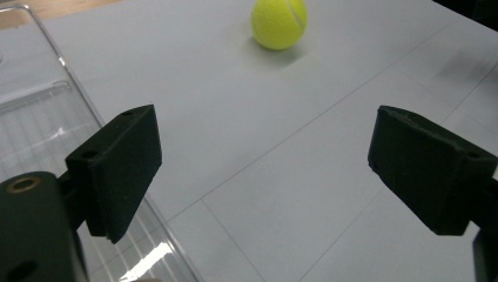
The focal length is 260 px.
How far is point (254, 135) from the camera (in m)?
0.25
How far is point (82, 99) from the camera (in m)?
0.24
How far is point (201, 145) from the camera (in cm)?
23.1
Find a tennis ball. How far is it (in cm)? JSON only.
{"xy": [278, 18], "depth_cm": 27.6}
